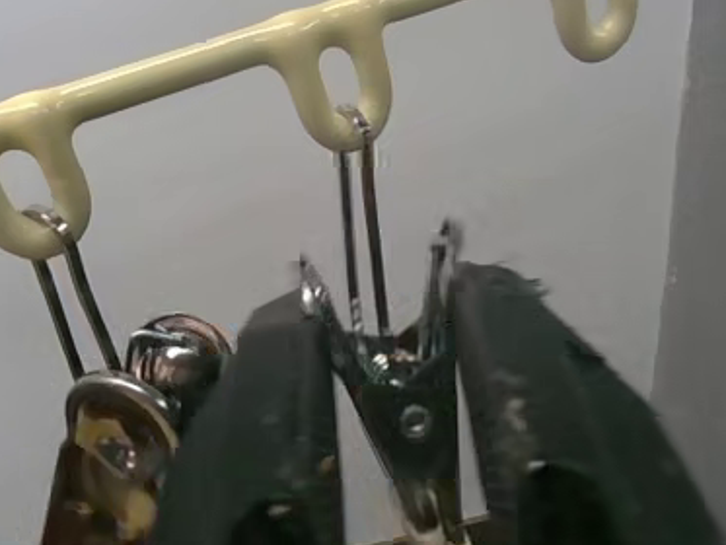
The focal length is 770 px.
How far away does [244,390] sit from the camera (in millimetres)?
84

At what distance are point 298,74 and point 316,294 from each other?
63mm

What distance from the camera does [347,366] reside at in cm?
10.7

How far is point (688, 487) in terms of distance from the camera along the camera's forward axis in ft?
0.232

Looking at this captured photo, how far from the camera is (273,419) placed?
3.11 inches

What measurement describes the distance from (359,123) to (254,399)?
0.303 ft

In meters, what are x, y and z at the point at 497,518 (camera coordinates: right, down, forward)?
(0.013, 0.023, 0.074)

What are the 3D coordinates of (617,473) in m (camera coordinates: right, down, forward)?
(0.023, 0.018, 0.070)

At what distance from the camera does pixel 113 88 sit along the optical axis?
140 millimetres

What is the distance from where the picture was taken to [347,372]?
10.7cm

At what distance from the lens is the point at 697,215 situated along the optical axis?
2.873 ft

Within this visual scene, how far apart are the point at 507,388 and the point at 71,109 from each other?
9.8 cm

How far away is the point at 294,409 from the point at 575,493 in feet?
0.094

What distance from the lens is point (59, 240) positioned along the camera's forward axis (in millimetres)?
148

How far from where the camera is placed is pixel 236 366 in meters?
0.089

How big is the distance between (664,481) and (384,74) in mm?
111

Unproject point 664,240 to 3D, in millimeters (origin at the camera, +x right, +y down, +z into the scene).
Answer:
(389, -42, 994)
